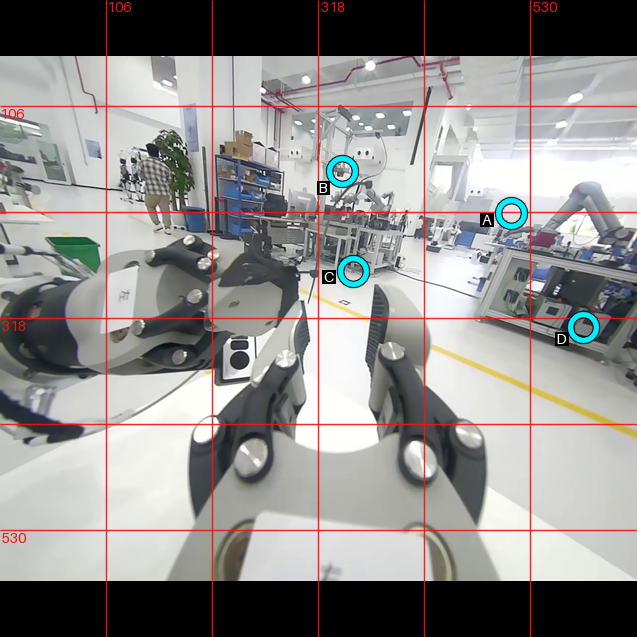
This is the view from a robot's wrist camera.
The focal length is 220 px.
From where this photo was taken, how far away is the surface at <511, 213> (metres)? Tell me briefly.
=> It's roughly 5.74 meters from the lens.
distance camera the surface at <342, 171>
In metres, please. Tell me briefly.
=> Estimated at 4.20 meters.
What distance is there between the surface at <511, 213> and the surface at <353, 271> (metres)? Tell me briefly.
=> Close to 4.85 meters.
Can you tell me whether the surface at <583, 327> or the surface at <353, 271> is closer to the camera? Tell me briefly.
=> It looks like the surface at <583, 327> is nearer.
